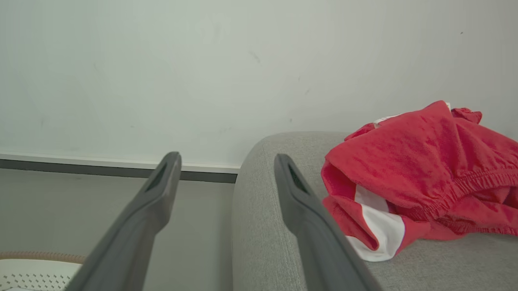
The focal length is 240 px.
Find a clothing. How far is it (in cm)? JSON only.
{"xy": [435, 170], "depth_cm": 21.6}
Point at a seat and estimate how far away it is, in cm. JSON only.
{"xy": [270, 223], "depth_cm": 30.8}
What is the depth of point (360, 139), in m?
0.252
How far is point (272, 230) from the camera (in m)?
0.298
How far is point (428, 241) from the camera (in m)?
0.231
